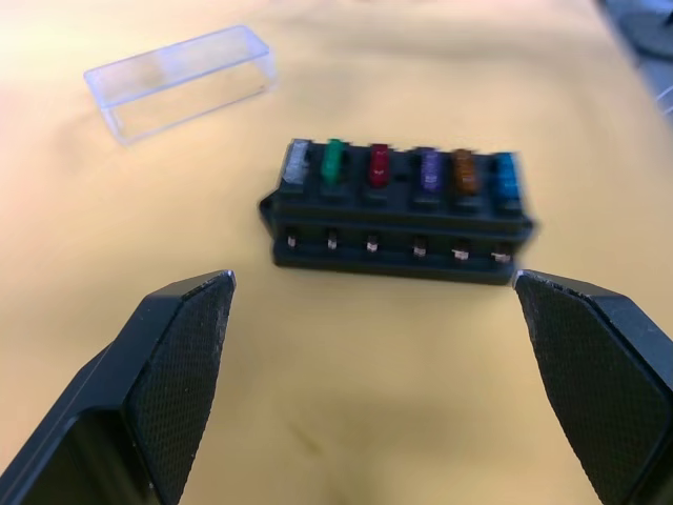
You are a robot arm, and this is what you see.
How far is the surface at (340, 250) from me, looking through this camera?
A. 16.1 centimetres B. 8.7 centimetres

A

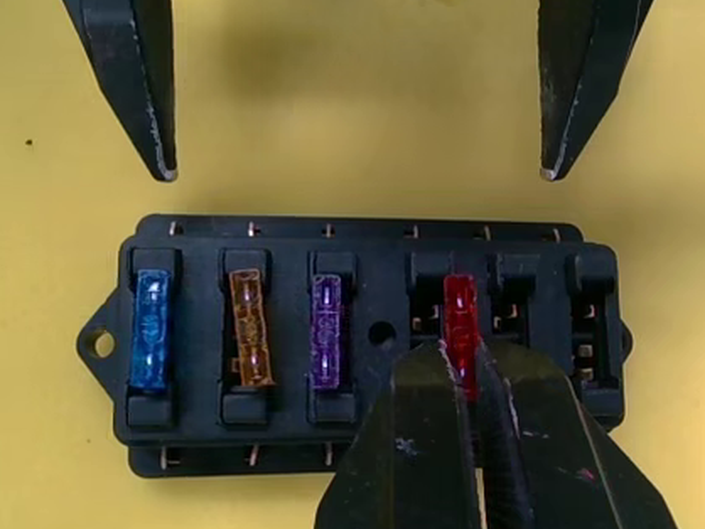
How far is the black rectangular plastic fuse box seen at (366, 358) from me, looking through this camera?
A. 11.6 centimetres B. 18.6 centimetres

A

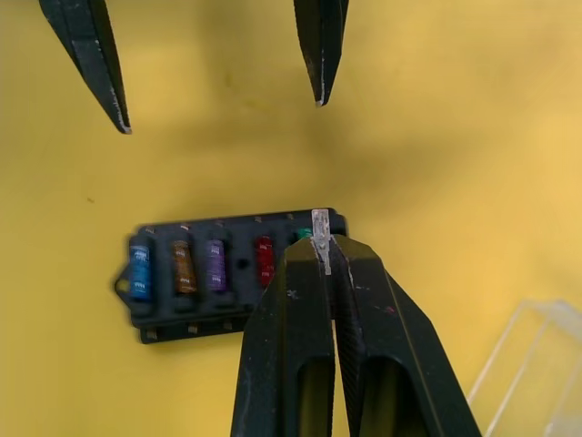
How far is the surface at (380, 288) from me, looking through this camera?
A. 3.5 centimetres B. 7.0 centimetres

B

